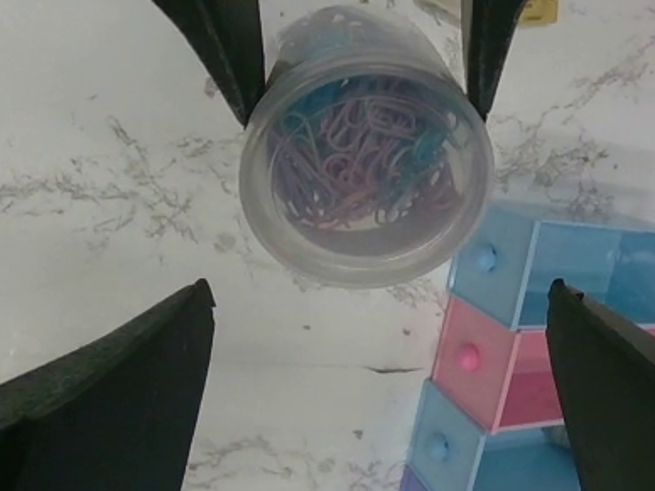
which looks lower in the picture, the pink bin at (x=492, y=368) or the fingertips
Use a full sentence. The pink bin at (x=492, y=368) is lower in the picture.
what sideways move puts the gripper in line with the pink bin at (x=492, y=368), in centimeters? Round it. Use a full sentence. Compared with the fingertips, the pink bin at (x=492, y=368) sits off to the side by 7 centimeters to the right.
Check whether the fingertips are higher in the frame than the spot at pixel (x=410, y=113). No.
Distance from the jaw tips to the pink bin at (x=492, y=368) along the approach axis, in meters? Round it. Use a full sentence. Depth-wise, along the approach, the pink bin at (x=492, y=368) lies in front of the fingers by 0.13 meters.
